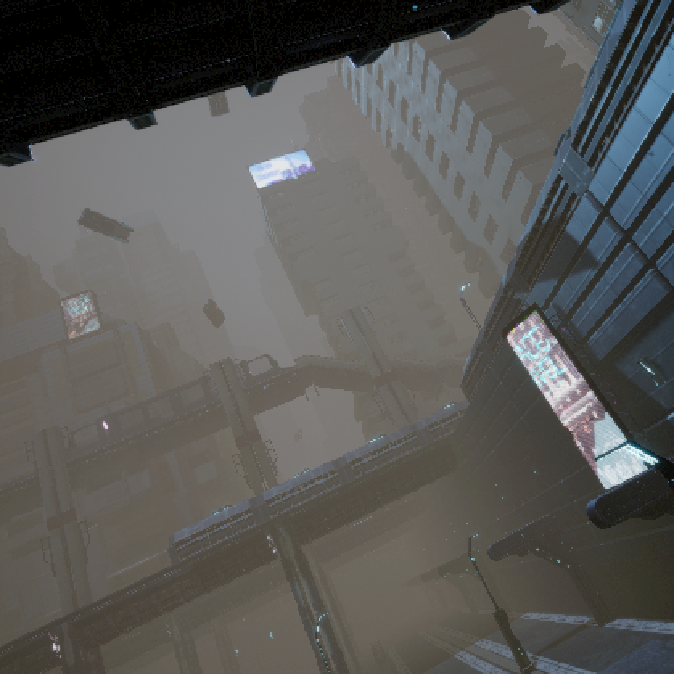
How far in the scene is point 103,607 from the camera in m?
32.3

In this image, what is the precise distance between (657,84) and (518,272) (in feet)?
30.6

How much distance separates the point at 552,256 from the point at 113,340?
6431cm

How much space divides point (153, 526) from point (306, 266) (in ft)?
125

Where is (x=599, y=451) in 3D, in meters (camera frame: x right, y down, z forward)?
(9.77, 4.23, 18.52)

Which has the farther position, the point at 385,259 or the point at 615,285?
the point at 385,259

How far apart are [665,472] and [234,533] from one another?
30.0 m

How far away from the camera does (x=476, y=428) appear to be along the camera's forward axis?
29592 mm

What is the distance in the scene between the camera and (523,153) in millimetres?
40444

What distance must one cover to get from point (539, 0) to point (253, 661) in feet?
308

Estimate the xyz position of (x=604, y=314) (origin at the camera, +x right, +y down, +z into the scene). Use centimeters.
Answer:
(811, -69, 1504)

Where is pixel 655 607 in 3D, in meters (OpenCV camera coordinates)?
(12.15, 10.27, 18.92)

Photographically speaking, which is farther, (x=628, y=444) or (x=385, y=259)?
(x=385, y=259)

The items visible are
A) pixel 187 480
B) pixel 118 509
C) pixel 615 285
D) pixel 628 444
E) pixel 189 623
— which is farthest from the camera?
pixel 187 480

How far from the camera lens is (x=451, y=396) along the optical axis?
62520 mm

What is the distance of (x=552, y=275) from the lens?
55.0ft

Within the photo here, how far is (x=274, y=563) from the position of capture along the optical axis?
52.3 m

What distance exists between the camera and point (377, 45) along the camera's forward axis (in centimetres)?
552

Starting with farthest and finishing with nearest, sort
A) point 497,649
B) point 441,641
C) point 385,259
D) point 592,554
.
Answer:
point 385,259, point 441,641, point 497,649, point 592,554

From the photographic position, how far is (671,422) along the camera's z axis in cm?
1399

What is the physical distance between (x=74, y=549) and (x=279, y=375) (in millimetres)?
22262

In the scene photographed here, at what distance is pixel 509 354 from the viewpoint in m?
22.0

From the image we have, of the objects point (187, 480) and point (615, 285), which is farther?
point (187, 480)
